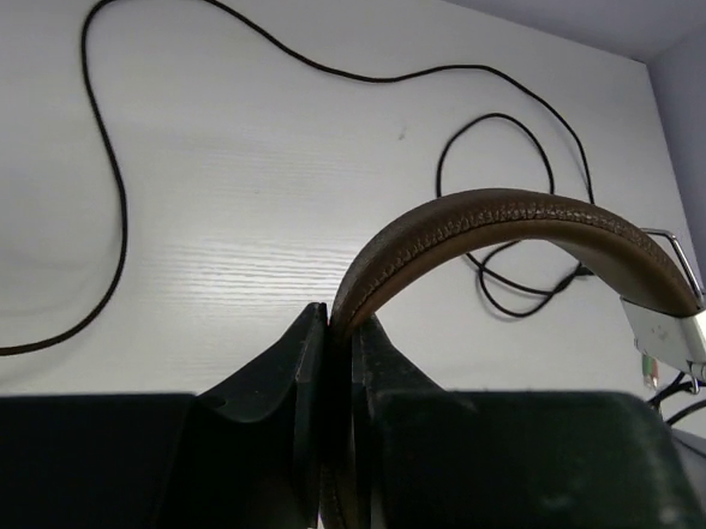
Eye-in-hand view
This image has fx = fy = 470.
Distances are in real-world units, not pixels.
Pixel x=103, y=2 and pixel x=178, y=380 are 31 cm apart.
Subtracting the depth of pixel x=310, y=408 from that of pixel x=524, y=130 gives 46 cm.
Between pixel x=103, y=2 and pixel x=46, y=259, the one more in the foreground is pixel x=46, y=259.
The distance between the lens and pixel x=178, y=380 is 33 cm.
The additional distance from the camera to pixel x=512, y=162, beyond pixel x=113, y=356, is 20 cm.
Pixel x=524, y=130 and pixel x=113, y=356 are 48 cm apart.
